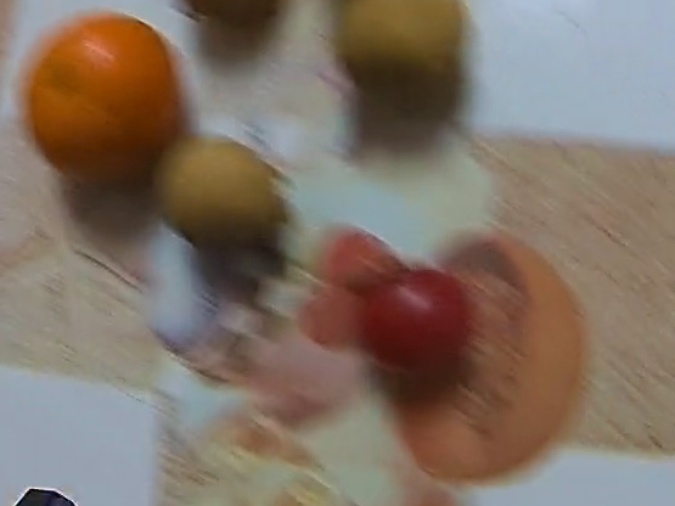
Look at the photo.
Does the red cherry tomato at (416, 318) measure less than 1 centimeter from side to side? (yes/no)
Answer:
no
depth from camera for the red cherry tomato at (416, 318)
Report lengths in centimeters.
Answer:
Maybe 14.4 centimeters.
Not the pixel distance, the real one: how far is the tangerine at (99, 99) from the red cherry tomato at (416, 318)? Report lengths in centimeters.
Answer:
That's roughly 8.1 centimeters.
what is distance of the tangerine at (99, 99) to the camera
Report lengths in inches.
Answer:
Looks like 5.7 inches.
